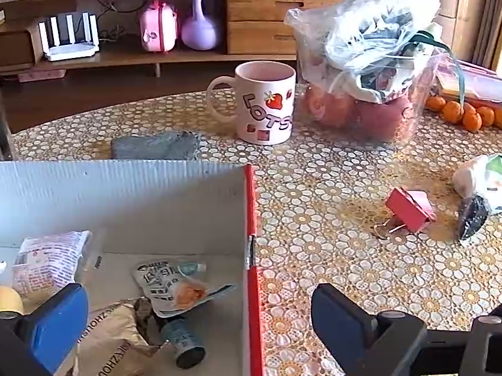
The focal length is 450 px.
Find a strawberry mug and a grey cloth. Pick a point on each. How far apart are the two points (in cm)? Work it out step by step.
Strawberry mug: pixel (264, 101), depth ≈ 55.0 cm
Grey cloth: pixel (155, 145), depth ≈ 57.4 cm
Gap in the image plane ≈ 14.9 cm
Depth gap = 57.4 - 55.0 = 2.4 cm
Total distance = √(gap in the image plane² + depth gap²) = √(14.9² + 2.4²) = 15.1 cm
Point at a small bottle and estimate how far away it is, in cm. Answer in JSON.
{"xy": [187, 343], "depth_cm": 31.1}
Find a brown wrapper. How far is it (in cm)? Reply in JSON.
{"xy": [109, 346], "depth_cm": 29.4}
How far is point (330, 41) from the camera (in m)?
0.517
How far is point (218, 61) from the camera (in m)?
1.972
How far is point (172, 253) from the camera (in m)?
0.419
